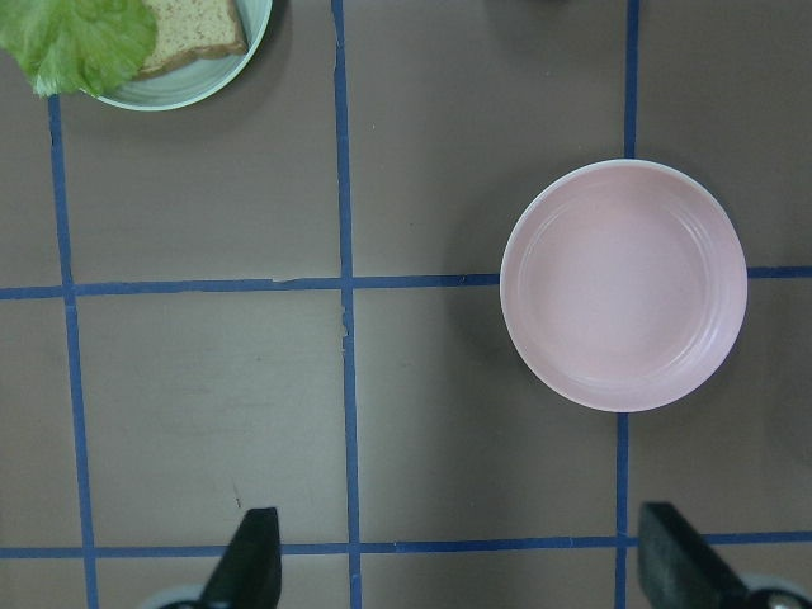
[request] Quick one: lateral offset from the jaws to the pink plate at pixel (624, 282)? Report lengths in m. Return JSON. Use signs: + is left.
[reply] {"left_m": -0.173}
